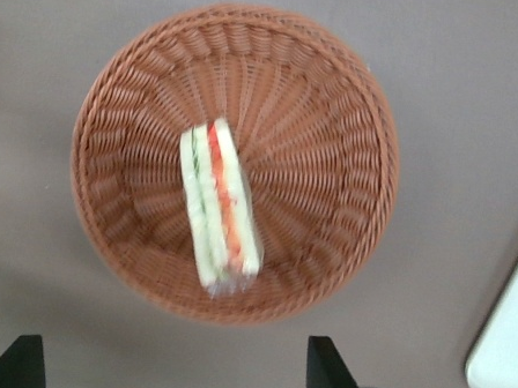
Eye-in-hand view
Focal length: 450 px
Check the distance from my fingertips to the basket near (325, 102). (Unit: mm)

320

